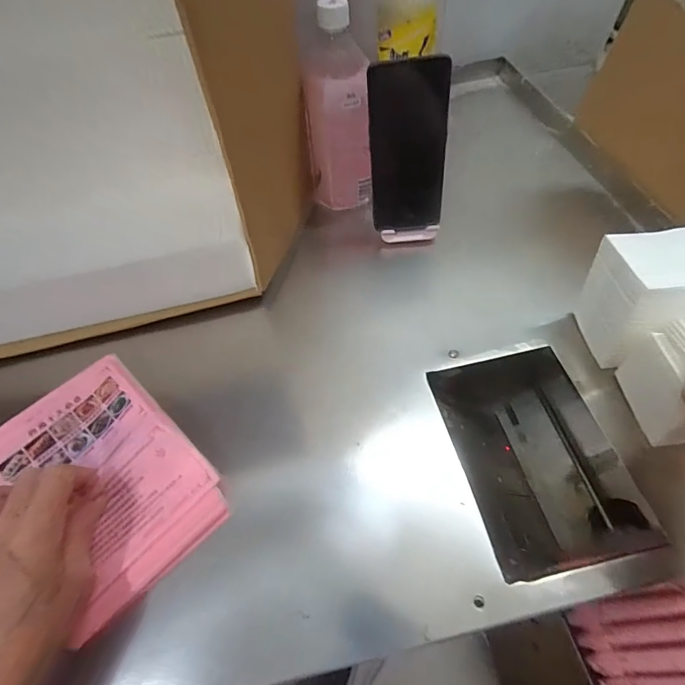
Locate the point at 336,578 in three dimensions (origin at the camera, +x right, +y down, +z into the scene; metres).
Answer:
(-0.008, 0.307, 0.510)

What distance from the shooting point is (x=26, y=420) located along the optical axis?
32.6 cm

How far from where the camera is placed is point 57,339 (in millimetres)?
390

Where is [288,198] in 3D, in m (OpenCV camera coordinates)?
(-0.058, -0.154, 0.418)

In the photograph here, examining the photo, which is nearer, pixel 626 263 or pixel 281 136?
pixel 626 263

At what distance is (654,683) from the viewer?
11.86 inches

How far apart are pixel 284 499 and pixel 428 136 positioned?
0.470 meters

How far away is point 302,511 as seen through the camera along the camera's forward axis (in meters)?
0.530

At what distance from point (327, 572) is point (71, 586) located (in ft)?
1.135

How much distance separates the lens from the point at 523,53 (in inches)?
24.71

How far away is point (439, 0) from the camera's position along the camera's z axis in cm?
56.3

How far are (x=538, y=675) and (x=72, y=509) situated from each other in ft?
2.940

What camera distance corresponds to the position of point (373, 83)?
36.1 centimetres

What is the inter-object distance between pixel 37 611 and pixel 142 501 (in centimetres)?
8.7

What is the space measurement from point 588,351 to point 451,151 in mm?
379

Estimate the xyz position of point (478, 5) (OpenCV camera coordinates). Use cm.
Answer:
(20.3, -50.6, 58.6)

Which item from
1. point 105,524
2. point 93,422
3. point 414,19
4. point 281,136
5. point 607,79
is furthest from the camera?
point 607,79

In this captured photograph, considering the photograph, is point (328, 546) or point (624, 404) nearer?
point (624, 404)

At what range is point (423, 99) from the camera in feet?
1.223

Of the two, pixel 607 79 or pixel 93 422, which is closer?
pixel 93 422

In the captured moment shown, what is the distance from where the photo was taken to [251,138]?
1.051ft

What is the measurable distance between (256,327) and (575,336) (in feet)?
1.165

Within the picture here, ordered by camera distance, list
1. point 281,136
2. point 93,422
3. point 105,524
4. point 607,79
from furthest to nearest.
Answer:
1. point 607,79
2. point 281,136
3. point 93,422
4. point 105,524
